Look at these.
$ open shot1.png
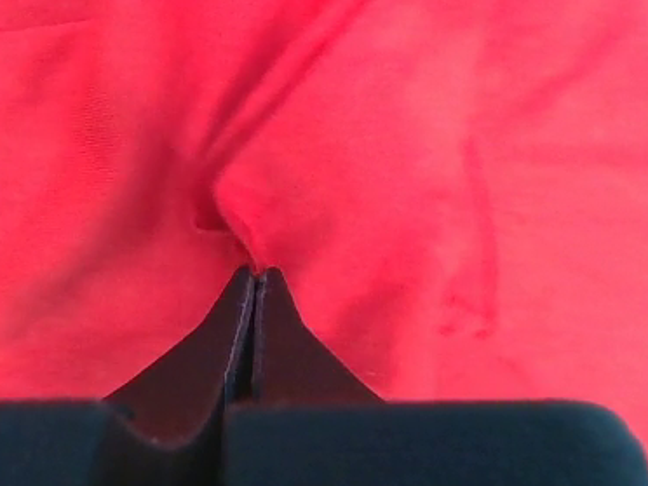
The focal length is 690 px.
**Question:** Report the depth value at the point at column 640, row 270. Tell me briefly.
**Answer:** Somewhere near 8.5 in.

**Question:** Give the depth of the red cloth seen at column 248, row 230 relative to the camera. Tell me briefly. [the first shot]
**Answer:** Maybe 6.3 in.

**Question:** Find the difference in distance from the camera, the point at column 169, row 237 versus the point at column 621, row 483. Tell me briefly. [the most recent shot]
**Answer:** About 5.0 in further away.

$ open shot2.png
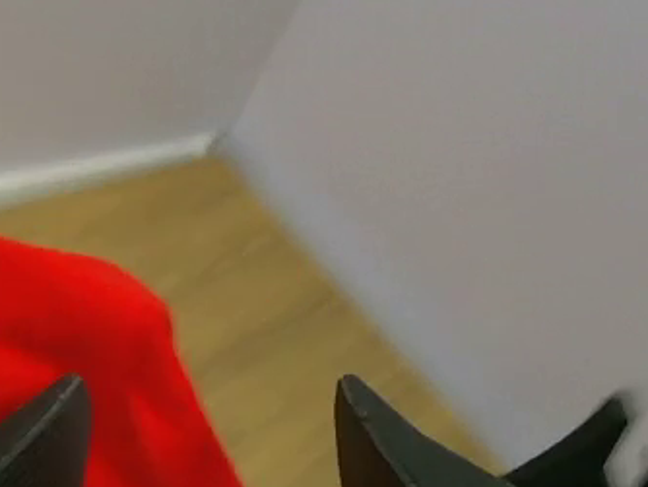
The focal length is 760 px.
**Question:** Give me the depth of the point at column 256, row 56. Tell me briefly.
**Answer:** 34.1 in or so.

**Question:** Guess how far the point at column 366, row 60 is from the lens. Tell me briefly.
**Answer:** 32.1 in.

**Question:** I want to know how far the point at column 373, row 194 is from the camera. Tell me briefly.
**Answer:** Approximately 33.5 in.

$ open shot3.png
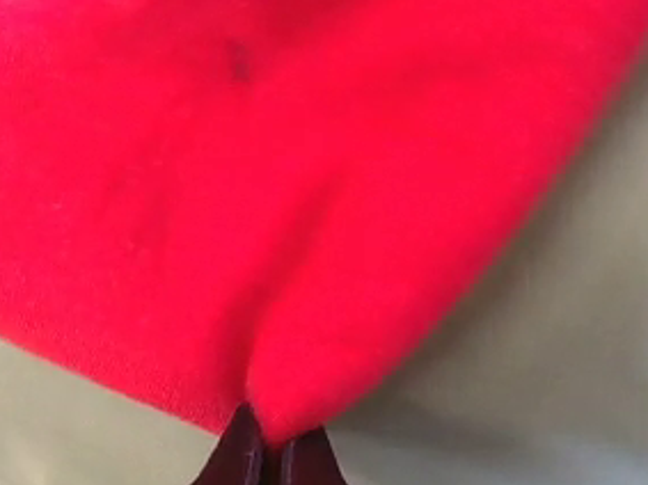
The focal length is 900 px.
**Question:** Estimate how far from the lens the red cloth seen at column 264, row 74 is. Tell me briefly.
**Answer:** 5.1 in or so.

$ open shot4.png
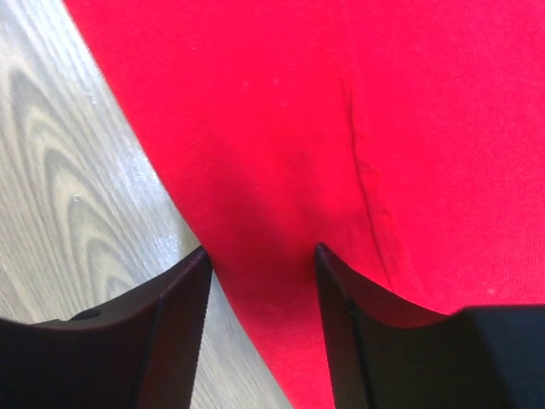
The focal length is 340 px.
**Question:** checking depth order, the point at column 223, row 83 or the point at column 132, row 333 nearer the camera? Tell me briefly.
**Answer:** The point at column 132, row 333.

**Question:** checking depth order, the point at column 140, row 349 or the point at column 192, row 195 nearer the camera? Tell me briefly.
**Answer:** Closer: the point at column 140, row 349

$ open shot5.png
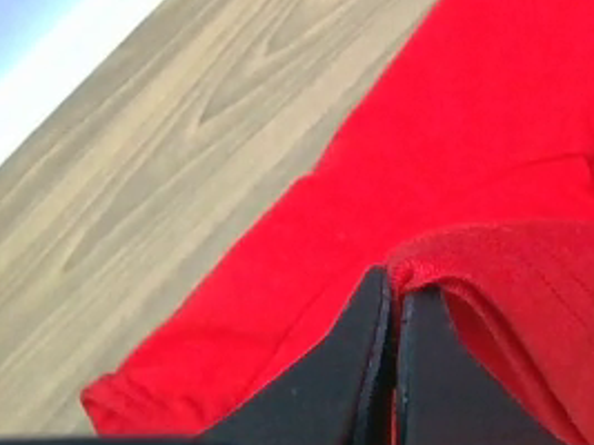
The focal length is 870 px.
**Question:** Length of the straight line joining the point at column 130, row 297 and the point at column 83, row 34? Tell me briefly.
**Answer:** approx 5.5 in

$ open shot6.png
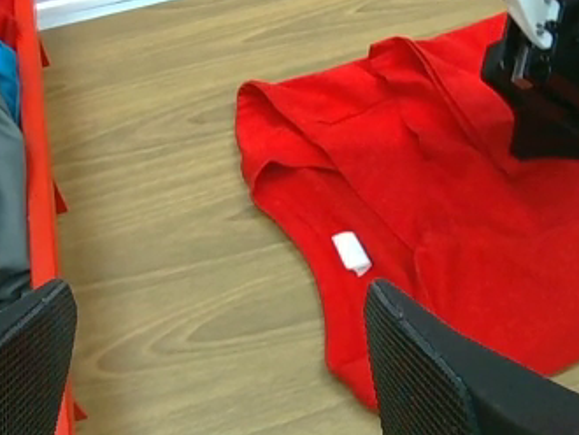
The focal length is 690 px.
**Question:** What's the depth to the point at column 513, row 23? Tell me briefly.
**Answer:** About 13.9 in.

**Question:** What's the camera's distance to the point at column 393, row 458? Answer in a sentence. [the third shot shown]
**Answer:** It's roughly 5.9 in from the lens.

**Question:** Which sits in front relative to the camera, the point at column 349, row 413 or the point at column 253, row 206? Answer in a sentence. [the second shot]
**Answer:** The point at column 349, row 413 is nearer the lens.

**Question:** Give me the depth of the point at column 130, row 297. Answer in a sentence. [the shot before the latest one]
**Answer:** It's 16.8 in away.

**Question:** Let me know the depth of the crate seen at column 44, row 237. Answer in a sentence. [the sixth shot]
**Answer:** Its depth is about 14.5 in.

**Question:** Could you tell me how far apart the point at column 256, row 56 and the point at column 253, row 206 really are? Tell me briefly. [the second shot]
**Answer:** Looks like 6.6 in.

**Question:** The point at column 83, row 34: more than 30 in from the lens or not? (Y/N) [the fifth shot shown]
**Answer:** N

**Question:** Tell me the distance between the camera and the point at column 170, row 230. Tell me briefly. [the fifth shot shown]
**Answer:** Roughly 16.7 in.

